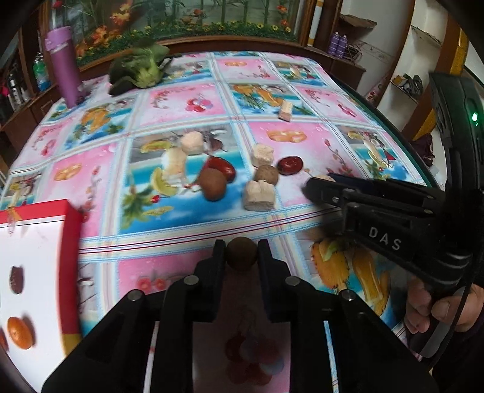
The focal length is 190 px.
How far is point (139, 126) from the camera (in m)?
0.205
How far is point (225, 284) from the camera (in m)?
0.118
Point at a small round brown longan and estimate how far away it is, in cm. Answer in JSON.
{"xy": [242, 253], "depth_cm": 11.2}
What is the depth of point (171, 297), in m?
0.065
